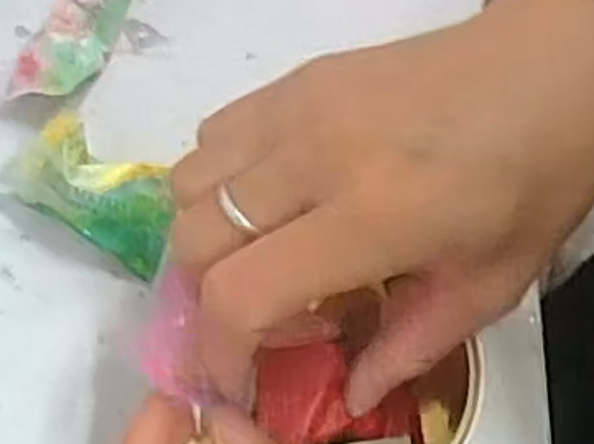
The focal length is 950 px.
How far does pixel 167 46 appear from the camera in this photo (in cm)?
36.6

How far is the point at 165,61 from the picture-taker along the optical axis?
365 mm

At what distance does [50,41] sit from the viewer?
34.1 cm

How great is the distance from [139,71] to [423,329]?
16.2cm

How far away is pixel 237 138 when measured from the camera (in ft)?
0.833

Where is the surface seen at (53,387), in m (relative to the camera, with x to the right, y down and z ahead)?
(-0.083, 0.056, 0.315)

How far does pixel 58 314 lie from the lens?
0.324 metres

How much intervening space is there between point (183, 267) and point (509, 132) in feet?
0.290

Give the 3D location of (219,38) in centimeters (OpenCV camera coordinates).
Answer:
(-3.0, -7.0, 36.7)

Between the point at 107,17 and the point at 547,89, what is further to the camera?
the point at 107,17

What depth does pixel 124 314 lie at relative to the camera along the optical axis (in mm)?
322

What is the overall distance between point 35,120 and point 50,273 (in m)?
0.061

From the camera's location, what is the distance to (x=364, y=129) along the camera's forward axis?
235 millimetres

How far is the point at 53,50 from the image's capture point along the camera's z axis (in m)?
0.339

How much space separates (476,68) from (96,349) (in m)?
0.158

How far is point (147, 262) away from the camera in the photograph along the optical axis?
1.062ft

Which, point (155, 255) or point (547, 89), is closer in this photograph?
point (547, 89)

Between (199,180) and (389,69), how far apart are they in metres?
0.058

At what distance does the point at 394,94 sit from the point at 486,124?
24 mm

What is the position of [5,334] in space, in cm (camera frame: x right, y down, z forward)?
(-10.1, 3.9, 32.1)
